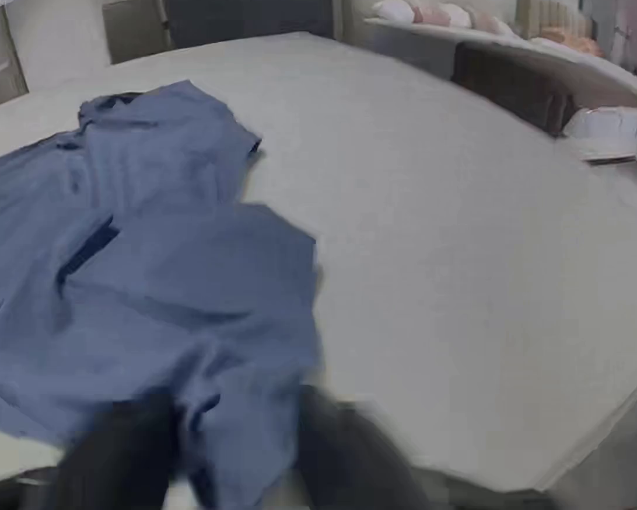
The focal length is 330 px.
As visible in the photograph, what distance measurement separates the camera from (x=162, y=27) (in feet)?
5.031

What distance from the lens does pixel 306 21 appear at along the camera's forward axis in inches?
97.08

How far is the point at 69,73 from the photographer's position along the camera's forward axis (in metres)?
1.891

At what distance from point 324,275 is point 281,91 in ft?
1.330

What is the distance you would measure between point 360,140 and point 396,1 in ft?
8.876

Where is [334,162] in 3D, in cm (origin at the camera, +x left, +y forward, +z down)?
(-1.7, 30.8, -8.6)

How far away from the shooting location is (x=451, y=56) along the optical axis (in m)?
1.557

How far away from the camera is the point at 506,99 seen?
1298 mm

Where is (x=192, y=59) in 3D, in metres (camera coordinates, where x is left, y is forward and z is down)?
(0.356, 0.842, -0.600)

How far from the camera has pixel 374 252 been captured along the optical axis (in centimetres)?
21.8

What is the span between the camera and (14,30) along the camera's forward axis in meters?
1.447

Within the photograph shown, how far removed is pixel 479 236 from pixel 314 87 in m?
0.398

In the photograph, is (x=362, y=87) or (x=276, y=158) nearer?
(x=276, y=158)

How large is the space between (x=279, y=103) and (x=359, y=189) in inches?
9.91

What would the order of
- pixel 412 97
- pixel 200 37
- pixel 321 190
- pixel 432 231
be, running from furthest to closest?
pixel 200 37, pixel 412 97, pixel 321 190, pixel 432 231

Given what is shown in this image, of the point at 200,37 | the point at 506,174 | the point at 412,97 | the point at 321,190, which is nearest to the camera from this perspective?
the point at 321,190

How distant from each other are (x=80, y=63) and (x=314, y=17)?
6.746 ft

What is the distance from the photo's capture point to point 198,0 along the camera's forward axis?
2038mm

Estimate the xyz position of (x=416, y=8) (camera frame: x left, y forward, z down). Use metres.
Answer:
(-0.895, 2.142, -1.919)

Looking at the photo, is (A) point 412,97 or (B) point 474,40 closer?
(A) point 412,97

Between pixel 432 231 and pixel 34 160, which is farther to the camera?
pixel 34 160

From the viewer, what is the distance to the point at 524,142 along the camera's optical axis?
1.243ft

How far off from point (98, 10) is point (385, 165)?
9.468 ft
